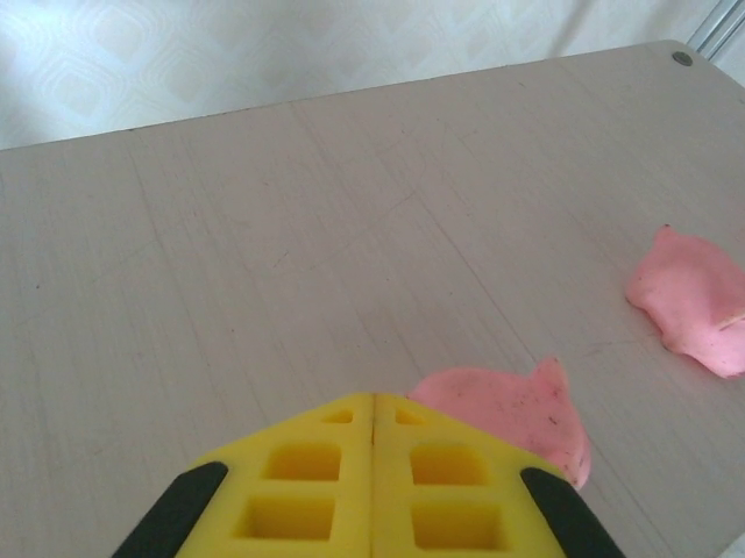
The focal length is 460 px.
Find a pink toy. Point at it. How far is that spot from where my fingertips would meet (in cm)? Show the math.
Where the fingertips would meet: pixel (375, 418), depth ≈ 9.5 cm
Pink toy: pixel (687, 284), depth ≈ 14.0 cm
Ahead = object depth - fingertip depth = 14.0 - 9.5 = 4.5 cm
Right of the fingertips ≈ 9.7 cm
Down from the fingertips ≈ -2.7 cm
Distance = √(ahead² + right² + down²) = √(4.5² + 9.7² + (-2.7)²) = 11.0 cm
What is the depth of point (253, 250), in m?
0.143
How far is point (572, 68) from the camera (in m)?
0.241
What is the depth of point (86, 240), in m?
0.134
